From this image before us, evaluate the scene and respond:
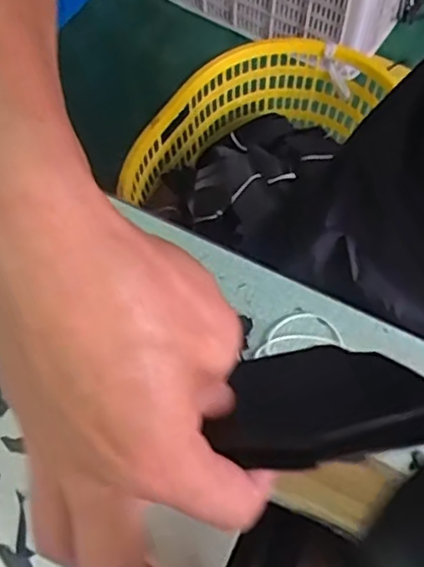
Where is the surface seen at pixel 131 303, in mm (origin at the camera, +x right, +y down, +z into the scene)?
(-23, 5, 185)

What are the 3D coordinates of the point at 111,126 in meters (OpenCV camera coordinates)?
(-0.240, -0.378, 1.492)

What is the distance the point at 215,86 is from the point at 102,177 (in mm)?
402

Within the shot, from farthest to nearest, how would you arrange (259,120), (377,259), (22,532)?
(259,120)
(377,259)
(22,532)

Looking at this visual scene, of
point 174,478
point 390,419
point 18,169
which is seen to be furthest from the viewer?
point 390,419

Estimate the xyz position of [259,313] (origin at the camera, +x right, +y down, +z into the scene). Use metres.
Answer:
(0.036, 0.021, 0.486)

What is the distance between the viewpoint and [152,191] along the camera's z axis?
1194 millimetres

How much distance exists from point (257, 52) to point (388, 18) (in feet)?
1.436

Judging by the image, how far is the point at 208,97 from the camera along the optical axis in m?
1.223

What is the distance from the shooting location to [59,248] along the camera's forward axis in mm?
176

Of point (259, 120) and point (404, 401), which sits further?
point (259, 120)

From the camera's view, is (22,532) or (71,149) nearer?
(71,149)

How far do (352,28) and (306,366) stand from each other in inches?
46.56

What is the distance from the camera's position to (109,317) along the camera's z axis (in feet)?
0.599

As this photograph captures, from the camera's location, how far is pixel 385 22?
4.717ft

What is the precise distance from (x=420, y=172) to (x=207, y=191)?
0.659 metres

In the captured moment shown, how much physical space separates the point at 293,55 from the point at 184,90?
24.5 centimetres

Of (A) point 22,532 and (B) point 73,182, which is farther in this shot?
(A) point 22,532

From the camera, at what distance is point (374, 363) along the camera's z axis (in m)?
0.287

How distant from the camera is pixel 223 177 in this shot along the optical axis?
1.113 metres

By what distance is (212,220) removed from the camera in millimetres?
1106

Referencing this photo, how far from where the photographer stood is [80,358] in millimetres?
185

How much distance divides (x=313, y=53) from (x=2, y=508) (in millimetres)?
1115
